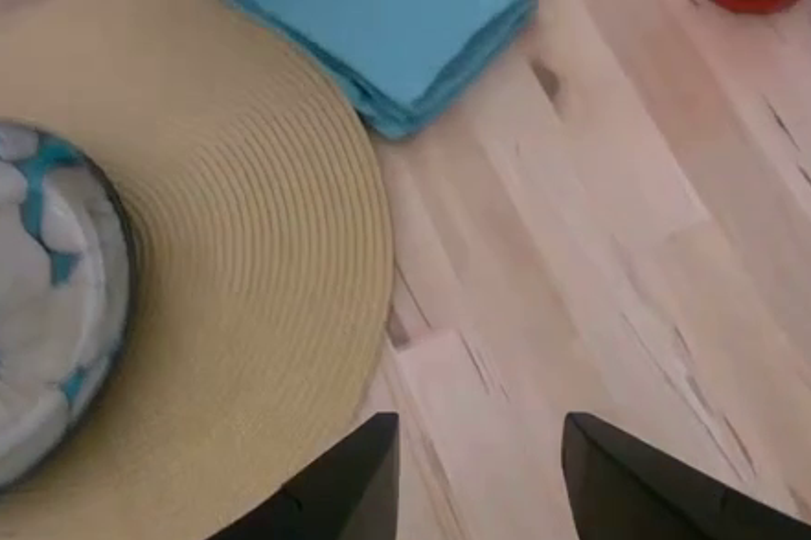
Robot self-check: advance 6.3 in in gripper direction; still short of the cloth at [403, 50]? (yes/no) Yes
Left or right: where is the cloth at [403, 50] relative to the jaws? Left
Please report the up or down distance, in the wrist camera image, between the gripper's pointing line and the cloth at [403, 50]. 3.4 in up
